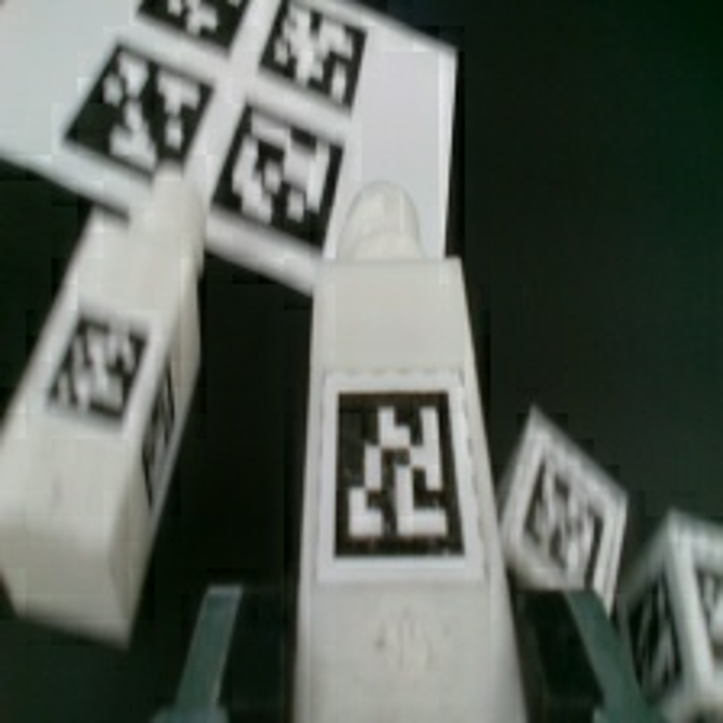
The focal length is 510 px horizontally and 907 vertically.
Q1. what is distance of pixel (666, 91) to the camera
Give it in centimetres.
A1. 32.2

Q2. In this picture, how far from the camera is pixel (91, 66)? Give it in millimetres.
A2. 228

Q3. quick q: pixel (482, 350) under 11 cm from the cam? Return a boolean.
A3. False

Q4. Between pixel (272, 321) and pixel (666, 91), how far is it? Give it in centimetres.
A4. 27.3

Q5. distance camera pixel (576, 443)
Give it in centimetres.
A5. 19.6

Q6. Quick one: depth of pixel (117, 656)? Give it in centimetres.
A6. 13.7

